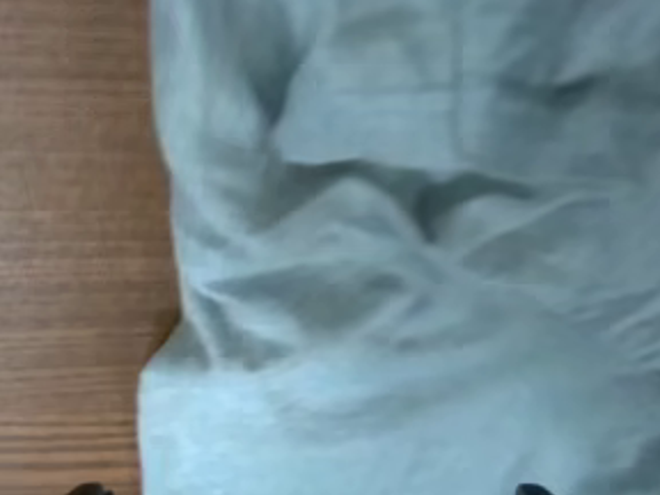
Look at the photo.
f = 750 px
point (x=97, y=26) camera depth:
147 millimetres
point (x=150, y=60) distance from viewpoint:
153 millimetres
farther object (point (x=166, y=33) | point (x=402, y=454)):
point (x=402, y=454)
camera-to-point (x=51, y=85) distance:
152 millimetres
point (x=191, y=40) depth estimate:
152 millimetres
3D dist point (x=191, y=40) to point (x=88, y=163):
36 millimetres
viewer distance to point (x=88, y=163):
163 millimetres
